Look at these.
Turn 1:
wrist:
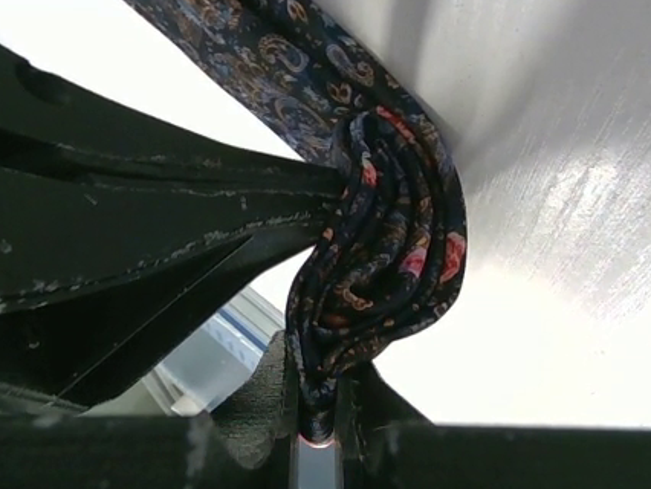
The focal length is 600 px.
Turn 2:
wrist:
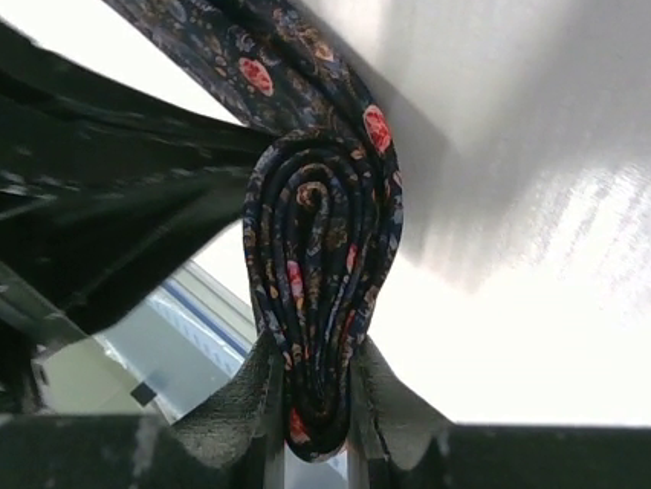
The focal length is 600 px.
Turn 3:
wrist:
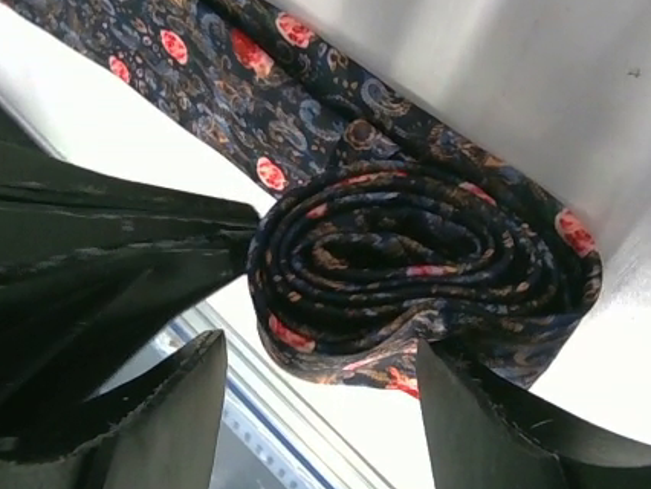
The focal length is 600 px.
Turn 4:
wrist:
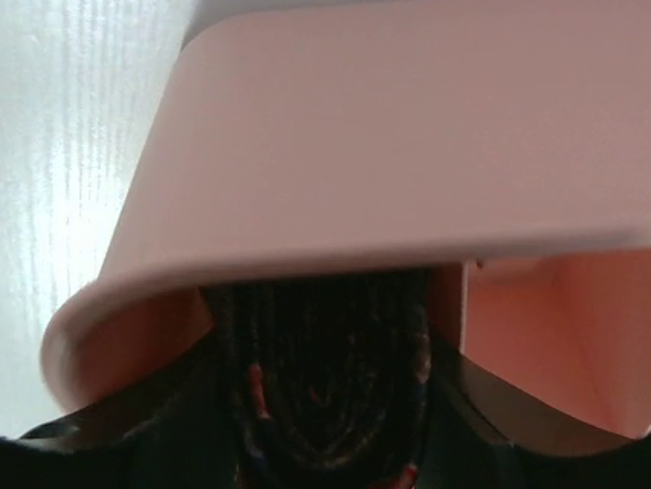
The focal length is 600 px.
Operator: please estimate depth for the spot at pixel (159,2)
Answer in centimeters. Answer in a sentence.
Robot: The range from the camera to the spot at pixel (159,2) is 14.8 centimetres.
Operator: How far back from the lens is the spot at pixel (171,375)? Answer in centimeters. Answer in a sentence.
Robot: From the viewpoint of this photo, the spot at pixel (171,375) is 9.5 centimetres away.
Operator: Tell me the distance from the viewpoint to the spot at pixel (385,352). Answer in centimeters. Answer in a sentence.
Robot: The camera sees the spot at pixel (385,352) at a depth of 11.3 centimetres.
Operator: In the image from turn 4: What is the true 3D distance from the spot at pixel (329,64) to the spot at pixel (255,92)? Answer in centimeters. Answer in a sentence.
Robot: From the spot at pixel (329,64) to the spot at pixel (255,92) it is 1.6 centimetres.
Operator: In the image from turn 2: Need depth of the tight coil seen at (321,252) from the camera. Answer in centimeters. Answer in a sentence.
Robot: The depth of the tight coil seen at (321,252) is 14.3 centimetres.
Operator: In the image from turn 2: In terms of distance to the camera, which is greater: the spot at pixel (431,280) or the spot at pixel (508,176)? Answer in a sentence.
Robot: Looking at the spot at pixel (431,280) and the spot at pixel (508,176), the one further back is the spot at pixel (431,280).
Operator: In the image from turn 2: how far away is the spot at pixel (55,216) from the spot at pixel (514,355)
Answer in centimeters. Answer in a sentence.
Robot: A string stretched from the spot at pixel (514,355) to the spot at pixel (55,216) would measure 15.4 centimetres.
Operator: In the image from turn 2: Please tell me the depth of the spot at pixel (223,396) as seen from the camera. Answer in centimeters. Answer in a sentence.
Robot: Measured from the camera, the spot at pixel (223,396) is 8.5 centimetres away.
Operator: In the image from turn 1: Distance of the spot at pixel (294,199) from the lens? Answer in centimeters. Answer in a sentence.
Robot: Along the camera's viewing axis, the spot at pixel (294,199) is 13.6 centimetres out.
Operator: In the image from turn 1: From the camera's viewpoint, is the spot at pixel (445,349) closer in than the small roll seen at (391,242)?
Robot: No.
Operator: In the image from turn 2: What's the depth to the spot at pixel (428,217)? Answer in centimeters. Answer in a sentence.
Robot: The camera's distance to the spot at pixel (428,217) comes out to 18.8 centimetres.
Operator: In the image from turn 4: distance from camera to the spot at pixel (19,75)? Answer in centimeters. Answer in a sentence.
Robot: The range from the camera to the spot at pixel (19,75) is 16.1 centimetres.
